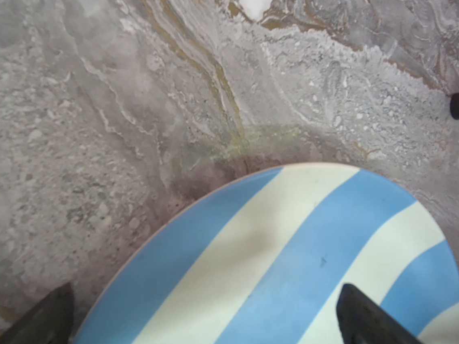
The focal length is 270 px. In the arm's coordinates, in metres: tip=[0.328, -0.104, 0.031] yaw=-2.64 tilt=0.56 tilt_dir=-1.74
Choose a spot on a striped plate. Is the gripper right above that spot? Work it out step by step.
Striped plate: at (212, 314)
Going straight down, the gripper lands at: (193, 285)
Gap right in the image ~ 0.009 m
Gap up in the image ~ -0.013 m
Image right, in the arm's axes = (cos(yaw), sin(yaw)) = (cos(-2.64), sin(-2.64)) = (-0.877, -0.481)
Image up, in the arm's axes = (-sin(yaw), cos(yaw)) = (0.481, -0.877)
Move = gap right * image right + gap up * image up = 0.009 * (-0.877, -0.481) + (-0.013) * (0.481, -0.877) = (-0.014, 0.007) m
New position = tip + move = (0.328, -0.104) + (-0.014, 0.007) = (0.314, -0.097) m
Length of the move = sqrt((-0.014)**2 + 0.007**2) = 0.016 m
Lined up (within 0.02 m)? 0.016 < 0.02, so yes
